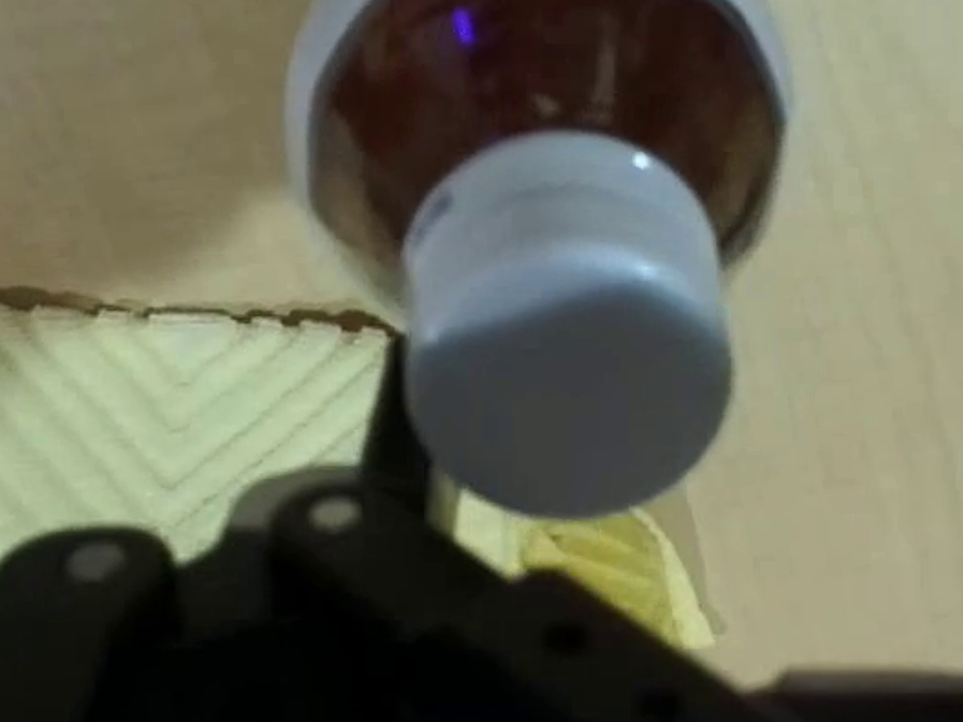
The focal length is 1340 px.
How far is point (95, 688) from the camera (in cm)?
9.3
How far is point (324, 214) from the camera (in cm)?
17.5
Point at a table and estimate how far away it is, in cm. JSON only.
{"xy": [901, 328], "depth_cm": 36.9}
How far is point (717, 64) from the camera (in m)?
0.170
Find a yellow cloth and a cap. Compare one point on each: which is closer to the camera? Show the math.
Yellow cloth: pixel (21, 454), depth ≈ 33.6 cm
Cap: pixel (572, 373), depth ≈ 13.2 cm
Compare the depths: 13.2 < 33.6
Closer to the camera: cap
